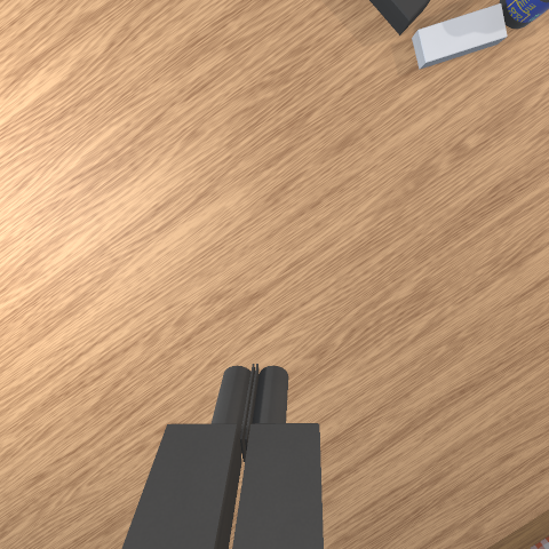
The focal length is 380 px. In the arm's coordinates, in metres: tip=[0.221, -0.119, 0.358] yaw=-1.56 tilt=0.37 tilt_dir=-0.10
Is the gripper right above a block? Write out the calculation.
Block: at (459, 36)
Spot straight below the gripper: (279, 261)
Gap right in the picture ≈ 0.186 m
Gap up in the picture ≈ 0.236 m
Picture right, in the arm's axes = (cos(yaw), sin(yaw)) = (cos(-1.56), sin(-1.56)) = (0.011, -1.000)
Picture up, in the arm's axes = (-sin(yaw), cos(yaw)) = (1.000, 0.011)
Move = gap right · picture right + gap up · picture up = 0.186 · (0.011, -1.000) + 0.236 · (1.000, 0.011) = (0.238, -0.183) m
Goal = tip + move = (0.221, -0.119) + (0.238, -0.183) = (0.459, -0.302) m
Length of the move = √(0.238² + (-0.183)²) = 0.300 m
Lined up (within 0.02 m)? 0.300 ≥ 0.02, so no
